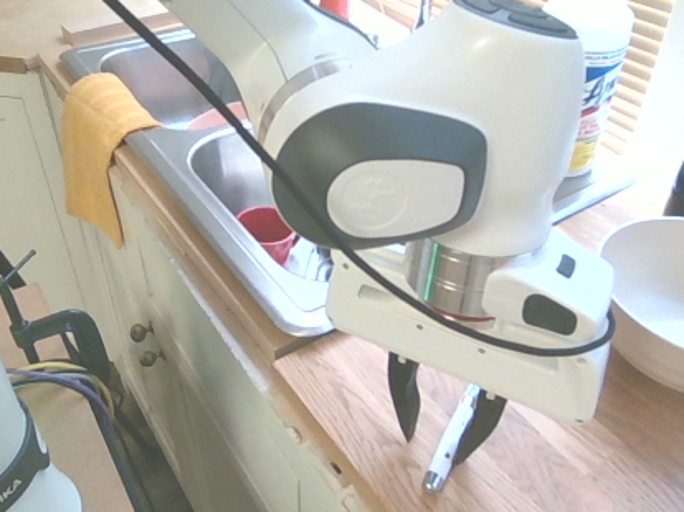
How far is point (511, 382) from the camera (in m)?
0.43
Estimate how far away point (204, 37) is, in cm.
39.4
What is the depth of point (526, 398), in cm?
43.3
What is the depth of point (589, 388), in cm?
39.8
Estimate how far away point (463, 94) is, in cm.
32.2
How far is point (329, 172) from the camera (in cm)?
31.2
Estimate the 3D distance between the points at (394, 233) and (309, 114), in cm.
7.4
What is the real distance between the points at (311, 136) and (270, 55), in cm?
10.5
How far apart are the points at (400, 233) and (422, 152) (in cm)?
4.6
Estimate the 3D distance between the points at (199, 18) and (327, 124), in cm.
12.6
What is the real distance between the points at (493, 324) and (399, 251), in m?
0.08
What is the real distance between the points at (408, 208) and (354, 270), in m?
0.14
